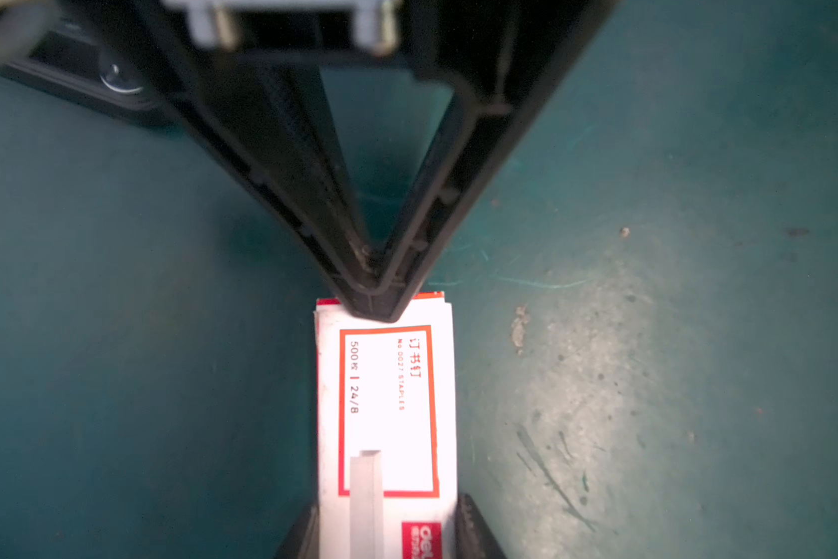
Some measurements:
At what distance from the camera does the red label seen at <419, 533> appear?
8.6 cm.
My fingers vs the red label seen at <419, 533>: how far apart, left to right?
0.9 cm to the right.
